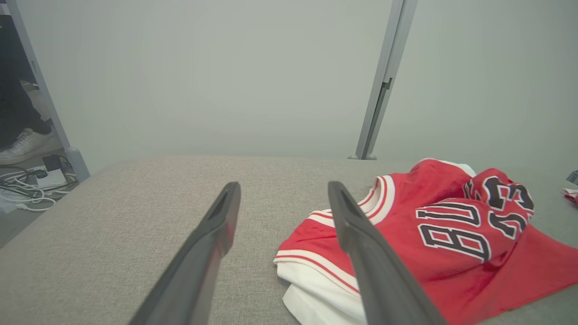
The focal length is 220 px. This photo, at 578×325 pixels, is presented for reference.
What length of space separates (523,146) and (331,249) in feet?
3.486

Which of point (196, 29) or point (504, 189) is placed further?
point (196, 29)

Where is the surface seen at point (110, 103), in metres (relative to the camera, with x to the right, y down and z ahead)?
(-0.534, -0.210, 0.648)

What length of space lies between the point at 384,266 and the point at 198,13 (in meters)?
0.702

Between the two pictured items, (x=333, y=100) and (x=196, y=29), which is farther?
(x=333, y=100)

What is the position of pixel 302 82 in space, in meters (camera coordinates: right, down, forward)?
(0.040, -0.269, 0.658)

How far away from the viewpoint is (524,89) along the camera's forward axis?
27.70 inches

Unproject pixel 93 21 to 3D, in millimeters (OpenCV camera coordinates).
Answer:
(-500, -390, 537)

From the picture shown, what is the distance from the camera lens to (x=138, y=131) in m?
0.698

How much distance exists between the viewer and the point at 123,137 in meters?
0.707

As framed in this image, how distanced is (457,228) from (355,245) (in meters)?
0.201

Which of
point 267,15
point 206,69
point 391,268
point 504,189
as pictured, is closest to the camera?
point 391,268

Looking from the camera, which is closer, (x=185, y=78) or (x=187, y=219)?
(x=187, y=219)

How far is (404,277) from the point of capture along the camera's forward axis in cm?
6.1

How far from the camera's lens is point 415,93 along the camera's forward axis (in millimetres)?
701

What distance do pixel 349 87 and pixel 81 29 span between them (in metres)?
0.741

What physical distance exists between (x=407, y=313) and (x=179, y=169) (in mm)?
416

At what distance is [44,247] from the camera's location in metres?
0.242

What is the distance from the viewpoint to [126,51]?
1.907 ft

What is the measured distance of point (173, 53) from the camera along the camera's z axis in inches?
23.38

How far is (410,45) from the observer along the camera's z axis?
62.7 cm

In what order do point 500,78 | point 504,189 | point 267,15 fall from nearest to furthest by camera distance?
point 504,189 → point 267,15 → point 500,78

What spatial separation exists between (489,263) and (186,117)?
751 millimetres
